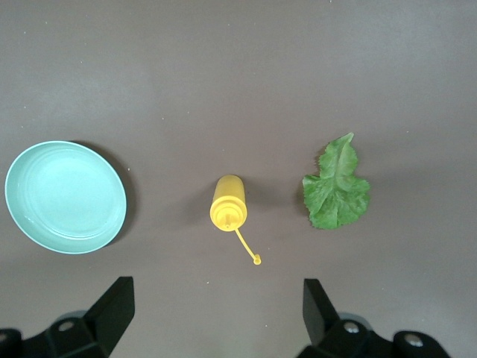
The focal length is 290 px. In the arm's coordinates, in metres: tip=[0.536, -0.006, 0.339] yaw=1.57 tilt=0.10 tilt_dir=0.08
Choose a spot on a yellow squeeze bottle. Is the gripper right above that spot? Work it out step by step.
Yellow squeeze bottle: at (229, 208)
Where the gripper would land: (230, 173)
Error right in the picture ≈ 0.000 m
Error up in the picture ≈ -0.016 m
Picture right, in the arm's axes = (cos(yaw), sin(yaw)) = (cos(1.57), sin(1.57)) = (0.001, 1.000)
Picture up, in the arm's axes = (-sin(yaw), cos(yaw)) = (-1.000, 0.001)
Move = error right * picture right + error up * picture up = 0.000 * (0.001, 1.000) + (-0.016) * (-1.000, 0.001) = (0.016, 0.000) m
New position = tip + move = (0.536, -0.006) + (0.016, 0.000) = (0.552, -0.006) m
Distance to move = sqrt(0.016^2 + 0.000^2) = 0.016 m
Lined up (within 0.02 m)? 0.016 < 0.02, so yes
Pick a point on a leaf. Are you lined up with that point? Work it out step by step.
Leaf: at (337, 198)
Where the gripper would land: (230, 173)
Error right in the picture ≈ 0.185 m
Error up in the picture ≈ -0.045 m
Picture right, in the arm's axes = (cos(yaw), sin(yaw)) = (cos(1.57), sin(1.57)) = (0.001, 1.000)
Picture up, in the arm's axes = (-sin(yaw), cos(yaw)) = (-1.000, 0.001)
Move = error right * picture right + error up * picture up = 0.185 * (0.001, 1.000) + (-0.045) * (-1.000, 0.001) = (0.045, 0.185) m
New position = tip + move = (0.536, -0.006) + (0.045, 0.185) = (0.581, 0.179) m
Distance to move = sqrt(0.045^2 + 0.185^2) = 0.190 m
Lined up (within 0.02 m)? 0.190 >= 0.02, so no
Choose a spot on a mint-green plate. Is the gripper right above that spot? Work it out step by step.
Mint-green plate: at (65, 195)
Where the gripper would land: (230, 173)
Error right in the picture ≈ -0.287 m
Error up in the picture ≈ -0.035 m
Picture right, in the arm's axes = (cos(yaw), sin(yaw)) = (cos(1.57), sin(1.57)) = (0.001, 1.000)
Picture up, in the arm's axes = (-sin(yaw), cos(yaw)) = (-1.000, 0.001)
Move = error right * picture right + error up * picture up = -0.287 * (0.001, 1.000) + (-0.035) * (-1.000, 0.001) = (0.035, -0.287) m
New position = tip + move = (0.536, -0.006) + (0.035, -0.287) = (0.571, -0.293) m
Distance to move = sqrt(0.035^2 + (-0.287)^2) = 0.289 m
Lined up (within 0.02 m)? 0.289 >= 0.02, so no
